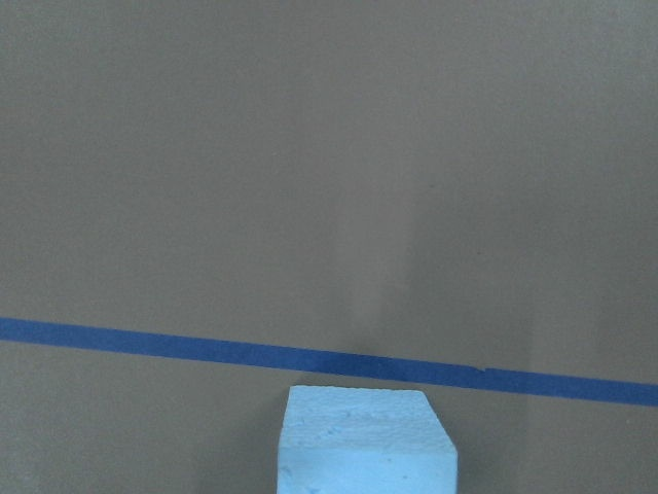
Operator: Please give distance of the point at <12, 387> from the point at <278, 326>. I need it in centimetres. Answer in JSON.
Robot: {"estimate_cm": 11.9}
Operator: How far is the point at <94, 242> away from the point at <443, 164>? I need it in centimetres. Answer in JSON.
Robot: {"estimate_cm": 15.3}
Operator: Distance of the point at <94, 242> from the lens? I need it in centimetres. Answer in JSON.
Robot: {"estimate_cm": 20.5}
Operator: What's the depth to the point at <443, 164>? I need it in centimetres. Answer in JSON.
Robot: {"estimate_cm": 20.4}
Operator: The point at <6, 163> is less than 30 cm from camera, true? Answer in JSON.
Robot: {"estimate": true}
Operator: How much distance lies between the point at <570, 278> and the point at <503, 160>, point to point? I need it in centimetres. Answer in JSON.
Robot: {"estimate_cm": 5.9}
Operator: The point at <12, 387> is how far from the camera? I need it in centimetres. Answer in JSON.
Robot: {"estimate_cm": 20.8}
